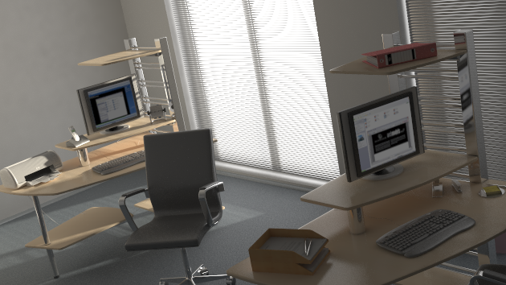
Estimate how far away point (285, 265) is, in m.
3.320
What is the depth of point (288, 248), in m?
3.306
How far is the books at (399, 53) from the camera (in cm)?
374.9
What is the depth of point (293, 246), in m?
3.335
